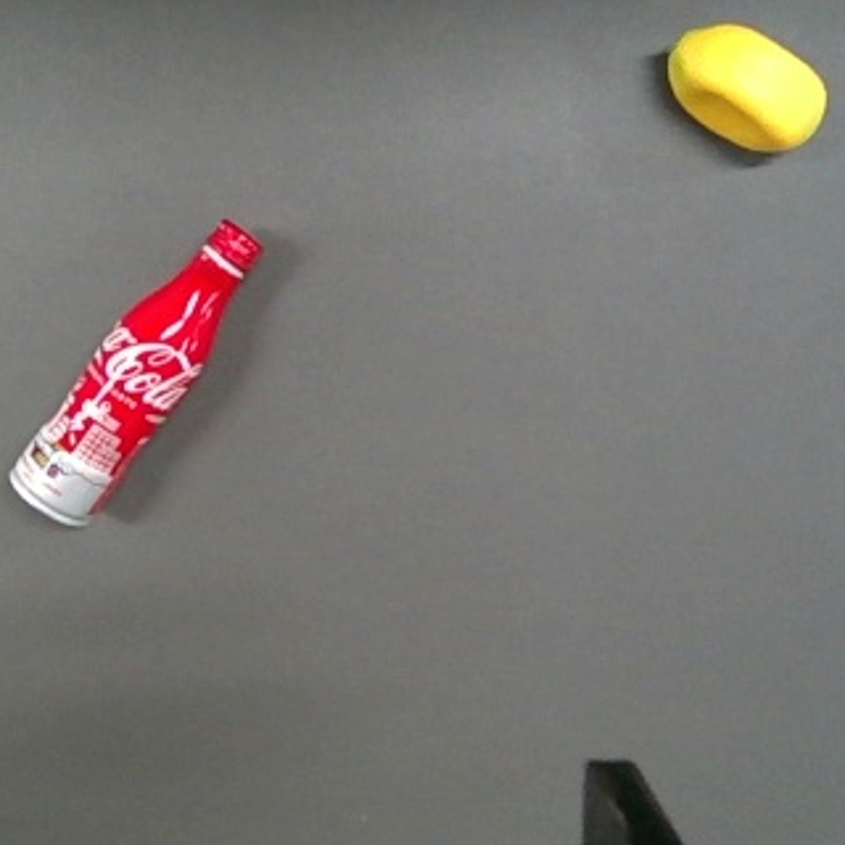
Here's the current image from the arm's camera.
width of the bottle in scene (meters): 0.050
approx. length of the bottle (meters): 0.191
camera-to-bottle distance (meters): 0.535
